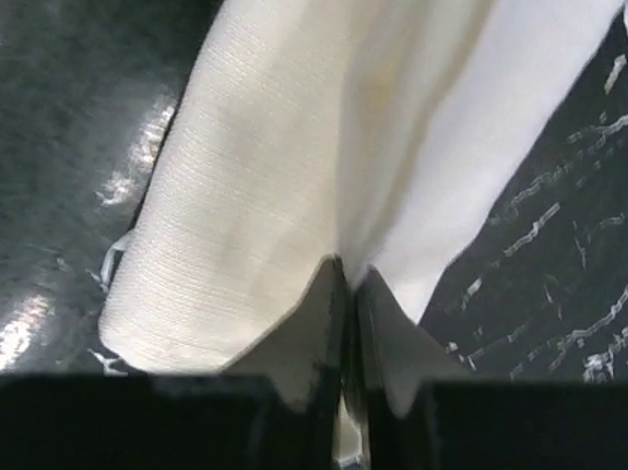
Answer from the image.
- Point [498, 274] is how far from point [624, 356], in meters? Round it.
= 0.08
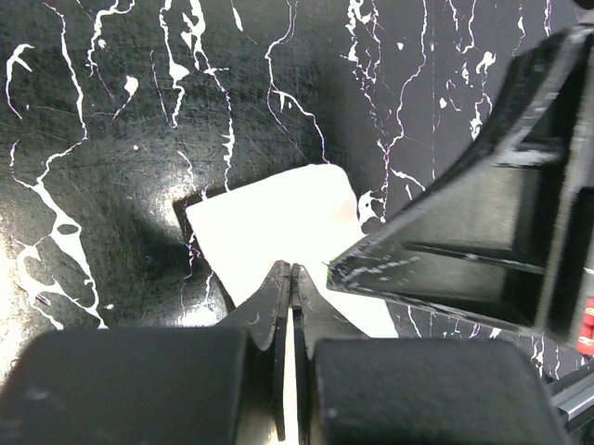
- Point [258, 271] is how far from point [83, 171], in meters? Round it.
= 0.09
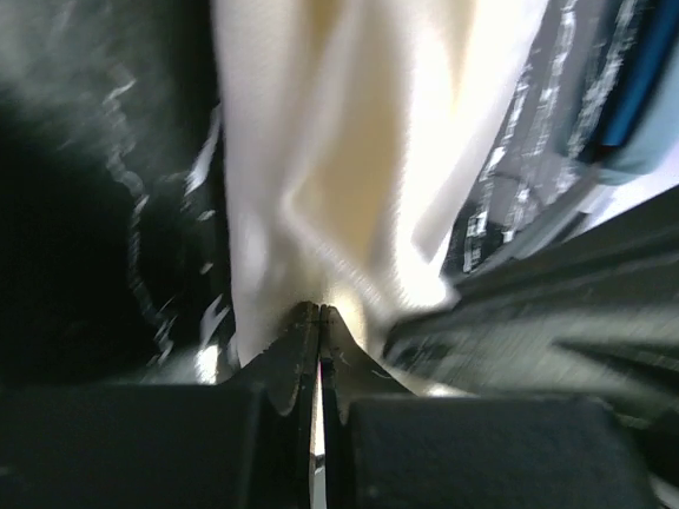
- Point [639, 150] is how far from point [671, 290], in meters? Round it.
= 0.42
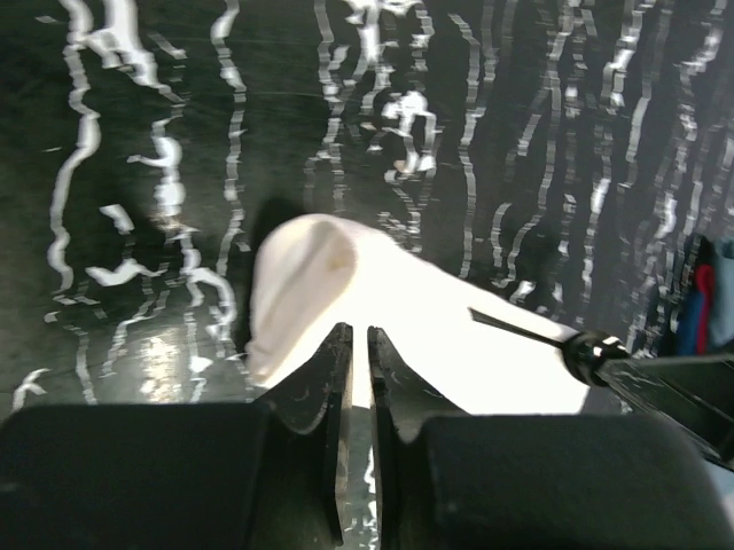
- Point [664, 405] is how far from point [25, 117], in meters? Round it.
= 0.36
